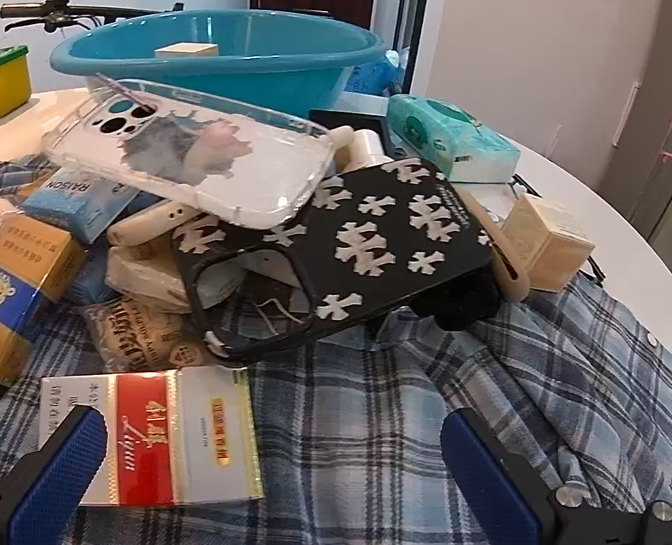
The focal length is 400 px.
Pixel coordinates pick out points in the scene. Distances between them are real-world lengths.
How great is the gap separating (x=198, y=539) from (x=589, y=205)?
475 mm

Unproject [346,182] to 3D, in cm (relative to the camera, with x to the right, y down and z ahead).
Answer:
(0.6, -4.3, 19.1)

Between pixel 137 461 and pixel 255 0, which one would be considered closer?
pixel 137 461

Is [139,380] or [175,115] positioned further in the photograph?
[175,115]

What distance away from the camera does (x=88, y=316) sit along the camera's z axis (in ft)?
0.557

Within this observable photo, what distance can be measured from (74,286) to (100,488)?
11.1 cm

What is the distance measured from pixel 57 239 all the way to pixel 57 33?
1244 millimetres

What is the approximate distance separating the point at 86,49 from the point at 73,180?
0.893 feet

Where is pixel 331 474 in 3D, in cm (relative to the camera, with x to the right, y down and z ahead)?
(0.1, 8.1, 14.9)

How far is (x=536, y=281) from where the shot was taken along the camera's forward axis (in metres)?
0.251

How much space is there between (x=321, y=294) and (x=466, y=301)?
72mm

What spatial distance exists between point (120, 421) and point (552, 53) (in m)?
1.699

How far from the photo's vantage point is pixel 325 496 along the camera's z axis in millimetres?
142

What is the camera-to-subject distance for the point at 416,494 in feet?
0.483

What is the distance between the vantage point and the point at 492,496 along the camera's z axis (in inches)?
2.97

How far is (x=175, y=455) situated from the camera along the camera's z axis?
0.405 ft

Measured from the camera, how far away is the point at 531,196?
0.811ft

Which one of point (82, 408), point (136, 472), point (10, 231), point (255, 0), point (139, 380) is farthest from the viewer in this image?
point (255, 0)

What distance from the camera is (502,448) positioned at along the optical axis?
0.270ft

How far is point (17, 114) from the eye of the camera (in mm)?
381

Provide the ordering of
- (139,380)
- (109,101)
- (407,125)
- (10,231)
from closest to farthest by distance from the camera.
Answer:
(139,380), (10,231), (109,101), (407,125)

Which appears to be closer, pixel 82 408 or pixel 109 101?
pixel 82 408

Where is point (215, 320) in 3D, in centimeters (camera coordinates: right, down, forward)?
(-5.8, 2.3, 18.7)
